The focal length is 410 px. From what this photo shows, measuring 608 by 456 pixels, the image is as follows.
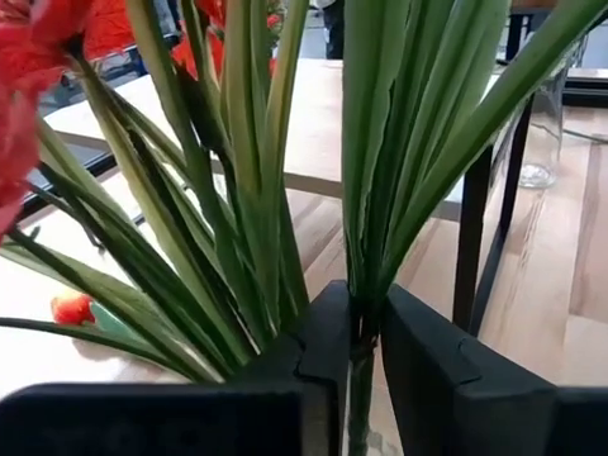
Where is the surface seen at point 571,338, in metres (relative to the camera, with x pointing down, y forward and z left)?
(0.081, 0.284, -0.196)

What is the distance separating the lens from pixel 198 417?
0.035m

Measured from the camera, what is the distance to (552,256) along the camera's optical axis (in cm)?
35.2

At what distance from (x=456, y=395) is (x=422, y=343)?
1.4 cm

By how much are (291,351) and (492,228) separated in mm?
379

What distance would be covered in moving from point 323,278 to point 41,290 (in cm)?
29.2

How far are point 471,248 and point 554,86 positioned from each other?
0.281 meters

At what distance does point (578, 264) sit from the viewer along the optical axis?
34.0 centimetres

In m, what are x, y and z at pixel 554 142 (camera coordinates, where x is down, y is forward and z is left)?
(-0.096, 0.441, -0.281)

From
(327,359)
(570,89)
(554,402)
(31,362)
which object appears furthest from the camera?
(570,89)

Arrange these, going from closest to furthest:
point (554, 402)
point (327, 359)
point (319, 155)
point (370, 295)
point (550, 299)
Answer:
1. point (554, 402)
2. point (327, 359)
3. point (370, 295)
4. point (319, 155)
5. point (550, 299)

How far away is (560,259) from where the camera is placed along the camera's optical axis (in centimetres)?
34.9

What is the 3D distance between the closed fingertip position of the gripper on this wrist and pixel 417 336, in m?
0.034

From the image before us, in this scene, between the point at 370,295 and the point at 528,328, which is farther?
the point at 528,328

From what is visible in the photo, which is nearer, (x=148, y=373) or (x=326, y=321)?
(x=326, y=321)

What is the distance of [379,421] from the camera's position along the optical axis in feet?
0.863

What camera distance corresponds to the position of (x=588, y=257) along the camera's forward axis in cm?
34.4

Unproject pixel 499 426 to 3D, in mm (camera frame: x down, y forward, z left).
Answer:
(24, 48, -24)

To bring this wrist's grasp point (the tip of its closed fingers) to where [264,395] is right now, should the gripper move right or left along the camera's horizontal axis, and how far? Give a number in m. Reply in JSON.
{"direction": "left", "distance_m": 0.021}

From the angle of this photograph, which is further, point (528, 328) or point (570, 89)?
point (570, 89)

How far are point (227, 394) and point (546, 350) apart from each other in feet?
1.031

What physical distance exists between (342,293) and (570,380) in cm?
25.0

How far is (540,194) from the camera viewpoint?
0.429 meters

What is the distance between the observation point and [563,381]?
260 millimetres

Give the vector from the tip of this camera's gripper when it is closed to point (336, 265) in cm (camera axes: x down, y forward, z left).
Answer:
(1.6, 28.4, -1.4)

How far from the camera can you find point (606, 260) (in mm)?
339

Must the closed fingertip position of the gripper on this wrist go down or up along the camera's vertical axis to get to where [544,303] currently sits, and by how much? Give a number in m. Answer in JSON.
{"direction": "down", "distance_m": 0.040}
